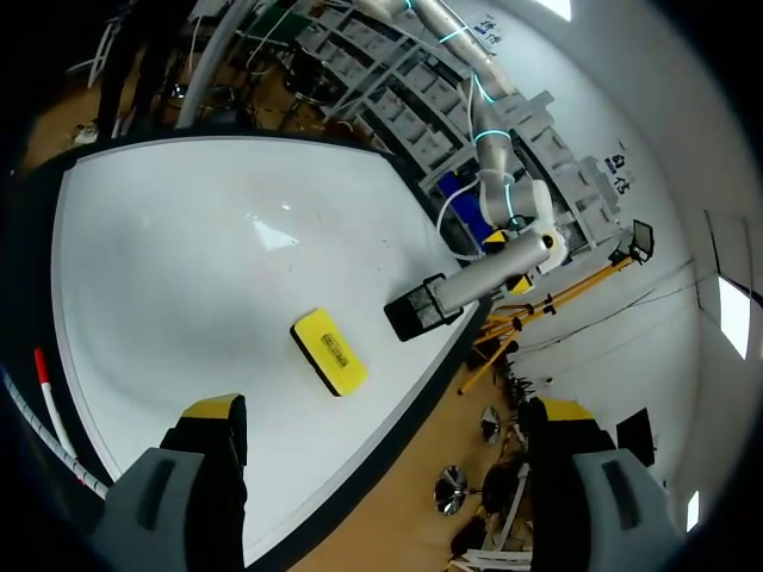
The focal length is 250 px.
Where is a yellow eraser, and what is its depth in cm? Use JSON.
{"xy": [316, 334], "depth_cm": 29.5}
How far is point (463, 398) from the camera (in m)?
1.767
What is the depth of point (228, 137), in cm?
34.3
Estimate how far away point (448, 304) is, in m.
0.368
